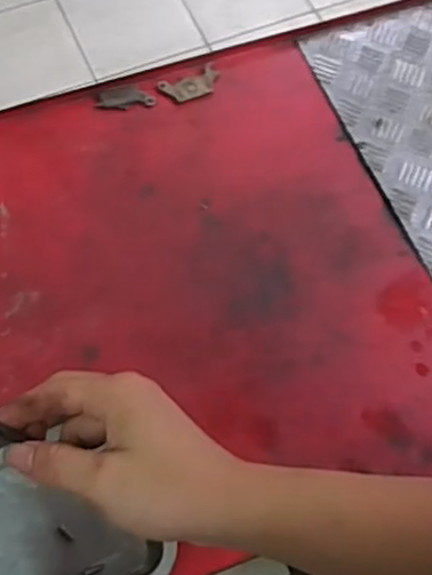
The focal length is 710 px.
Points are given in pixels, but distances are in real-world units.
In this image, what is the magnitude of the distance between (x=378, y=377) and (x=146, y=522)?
490mm

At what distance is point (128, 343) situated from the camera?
0.793m

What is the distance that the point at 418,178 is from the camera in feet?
2.983

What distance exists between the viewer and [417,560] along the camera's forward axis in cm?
34.2

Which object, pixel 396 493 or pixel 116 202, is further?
pixel 116 202

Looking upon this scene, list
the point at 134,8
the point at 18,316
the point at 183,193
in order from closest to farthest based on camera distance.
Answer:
1. the point at 18,316
2. the point at 183,193
3. the point at 134,8

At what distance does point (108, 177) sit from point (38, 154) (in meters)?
0.090

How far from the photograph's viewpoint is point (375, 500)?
355 millimetres

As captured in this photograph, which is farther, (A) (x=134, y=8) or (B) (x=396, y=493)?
(A) (x=134, y=8)

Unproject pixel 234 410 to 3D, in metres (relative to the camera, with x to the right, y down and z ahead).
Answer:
(0.019, 0.134, 0.767)

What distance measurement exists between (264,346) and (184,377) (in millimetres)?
95

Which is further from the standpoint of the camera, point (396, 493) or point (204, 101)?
point (204, 101)

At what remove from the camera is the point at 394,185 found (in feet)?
2.966

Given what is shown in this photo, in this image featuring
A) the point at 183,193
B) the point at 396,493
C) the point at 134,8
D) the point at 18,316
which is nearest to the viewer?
the point at 396,493

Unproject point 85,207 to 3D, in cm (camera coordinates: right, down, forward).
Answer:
(-15.8, -9.5, 84.6)

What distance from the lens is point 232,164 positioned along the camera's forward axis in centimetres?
88.4

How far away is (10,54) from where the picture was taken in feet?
3.828

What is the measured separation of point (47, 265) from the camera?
2.658 ft

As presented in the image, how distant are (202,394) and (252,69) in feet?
1.430

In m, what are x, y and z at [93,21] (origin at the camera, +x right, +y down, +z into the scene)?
(-0.211, -0.448, 1.218)

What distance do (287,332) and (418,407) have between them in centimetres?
15.9

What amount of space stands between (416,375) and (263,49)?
1.542 ft

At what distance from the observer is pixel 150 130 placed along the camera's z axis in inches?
35.42
